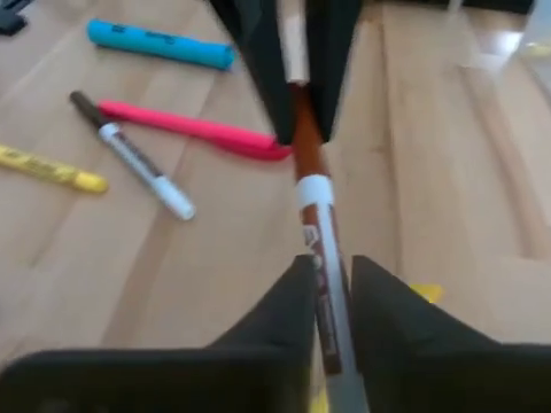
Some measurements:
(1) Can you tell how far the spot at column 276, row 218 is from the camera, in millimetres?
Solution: It's roughly 212 millimetres from the lens.
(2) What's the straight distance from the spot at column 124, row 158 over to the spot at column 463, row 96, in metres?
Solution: Close to 0.259 metres.
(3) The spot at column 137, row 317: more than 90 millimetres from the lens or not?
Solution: yes
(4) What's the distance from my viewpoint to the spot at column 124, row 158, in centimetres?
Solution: I'd say 23.4 centimetres.
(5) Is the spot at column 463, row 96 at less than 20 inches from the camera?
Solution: yes
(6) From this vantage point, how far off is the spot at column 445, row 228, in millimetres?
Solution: It's about 211 millimetres away.
